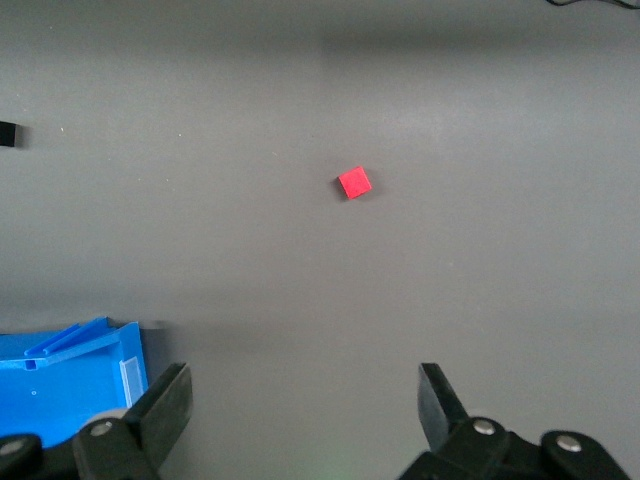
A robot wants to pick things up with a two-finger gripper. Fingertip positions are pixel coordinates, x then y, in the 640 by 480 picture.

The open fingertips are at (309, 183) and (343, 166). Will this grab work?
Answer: No

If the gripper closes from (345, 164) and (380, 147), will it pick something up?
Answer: No

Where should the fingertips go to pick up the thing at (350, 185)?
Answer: [[337, 190], [371, 173]]

